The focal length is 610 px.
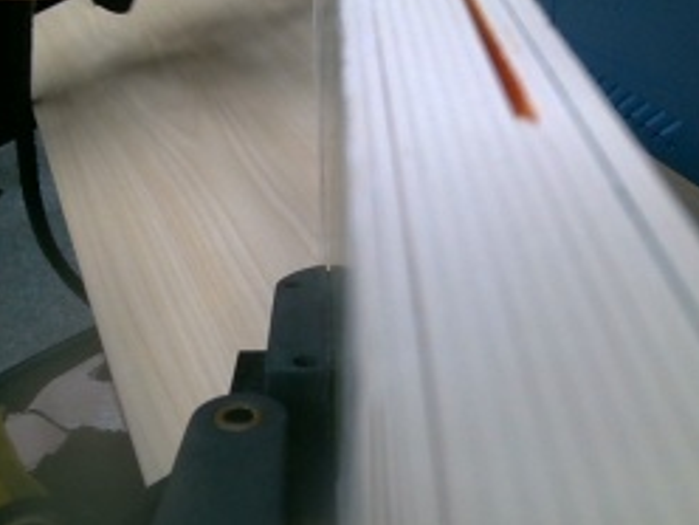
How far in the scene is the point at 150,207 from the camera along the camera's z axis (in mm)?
262

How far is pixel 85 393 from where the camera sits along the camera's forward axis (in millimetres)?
292

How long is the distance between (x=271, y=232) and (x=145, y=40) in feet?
0.656

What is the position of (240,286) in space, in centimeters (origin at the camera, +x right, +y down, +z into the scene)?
(-4.0, 0.9, 22.1)

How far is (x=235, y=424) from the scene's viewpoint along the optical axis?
6.8 centimetres

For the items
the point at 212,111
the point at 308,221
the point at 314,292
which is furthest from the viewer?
the point at 212,111

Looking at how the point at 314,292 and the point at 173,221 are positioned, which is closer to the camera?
the point at 314,292

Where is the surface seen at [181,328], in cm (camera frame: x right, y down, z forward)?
(-6.0, 2.3, 21.4)

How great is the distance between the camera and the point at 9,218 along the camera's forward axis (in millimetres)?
1482

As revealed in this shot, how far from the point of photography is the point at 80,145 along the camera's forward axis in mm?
306

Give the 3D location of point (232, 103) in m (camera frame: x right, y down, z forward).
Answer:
(-0.058, -0.078, 0.301)

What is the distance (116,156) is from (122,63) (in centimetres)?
9.0

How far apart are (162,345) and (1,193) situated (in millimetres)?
1601

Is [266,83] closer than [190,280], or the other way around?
[190,280]

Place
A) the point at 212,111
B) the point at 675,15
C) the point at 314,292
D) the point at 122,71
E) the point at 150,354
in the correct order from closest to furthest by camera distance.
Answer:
1. the point at 314,292
2. the point at 675,15
3. the point at 150,354
4. the point at 212,111
5. the point at 122,71

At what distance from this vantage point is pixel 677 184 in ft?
0.682

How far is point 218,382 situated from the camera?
0.639ft

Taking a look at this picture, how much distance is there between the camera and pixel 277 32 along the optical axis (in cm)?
33.6

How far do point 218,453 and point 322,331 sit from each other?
0.094ft

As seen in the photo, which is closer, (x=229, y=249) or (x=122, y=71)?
(x=229, y=249)

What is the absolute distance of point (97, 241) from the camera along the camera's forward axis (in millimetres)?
255

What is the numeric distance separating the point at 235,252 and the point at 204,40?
172mm

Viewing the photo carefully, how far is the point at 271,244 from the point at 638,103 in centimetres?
13.6
